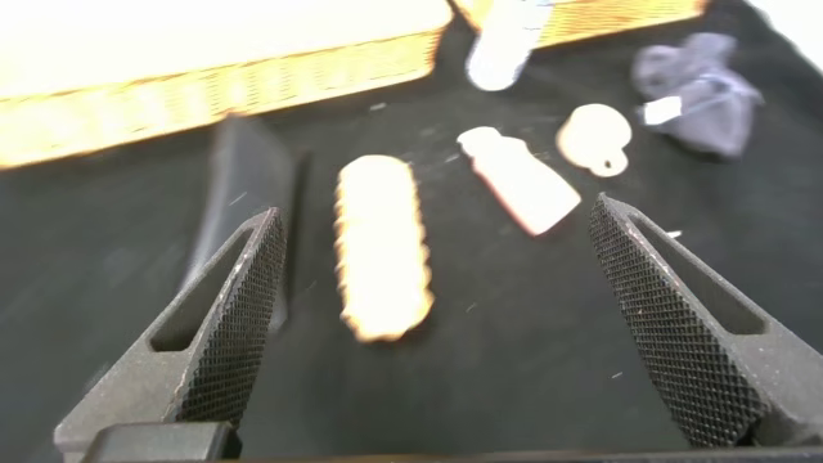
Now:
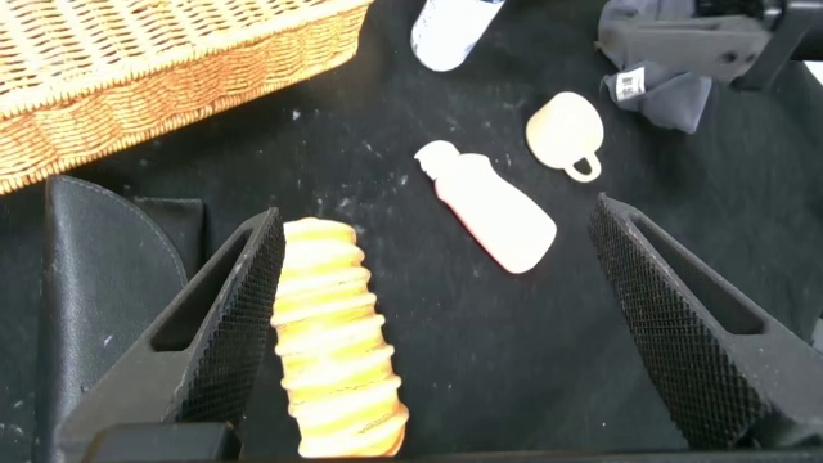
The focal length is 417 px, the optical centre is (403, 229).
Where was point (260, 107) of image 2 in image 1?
[355, 99]
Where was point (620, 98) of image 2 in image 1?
[651, 123]
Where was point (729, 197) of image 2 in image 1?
[769, 216]
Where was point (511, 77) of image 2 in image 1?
[551, 99]
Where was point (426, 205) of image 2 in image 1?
[470, 175]
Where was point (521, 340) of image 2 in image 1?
[541, 288]
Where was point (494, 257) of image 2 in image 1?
[521, 218]
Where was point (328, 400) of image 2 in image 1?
[375, 272]
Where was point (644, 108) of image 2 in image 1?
[675, 130]
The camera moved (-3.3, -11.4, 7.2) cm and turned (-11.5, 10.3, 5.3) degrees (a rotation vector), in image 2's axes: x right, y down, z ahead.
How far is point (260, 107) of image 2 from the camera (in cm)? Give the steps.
In image 1: (355, 99)
Lens distortion: small
Without the rotation = (355, 99) rotated by (11.5, -10.3, -5.3) degrees = (250, 1)
Disparity in y = 1 − 107 = -106 px
Pixels from centre = 1 − 229 = -228 px
Depth = (focal length × move down − pixels from centre × move ahead) ÷ disparity = (417 × (-11.4) − (-228) × 7.2) ÷ (-106) = (-4753.8 − (-1641.6)) ÷ (-106) = -3112.2 ÷ (-106) = 29.4 cm
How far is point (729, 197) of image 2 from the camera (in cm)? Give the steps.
In image 1: (769, 216)
Lens distortion: small
Without the rotation = (769, 216) rotated by (11.5, -10.3, -5.3) degrees = (656, 110)
Disparity in y = 110 − 197 = -87 px
Pixels from centre = 110 − 229 = -119 px
Depth = (focal length × move down − pixels from centre × move ahead) ÷ disparity = (417 × (-11.4) − (-119) × 7.2) ÷ (-87) = (-4753.8 − (-856.8)) ÷ (-87) = -3897 ÷ (-87) = 44.8 cm
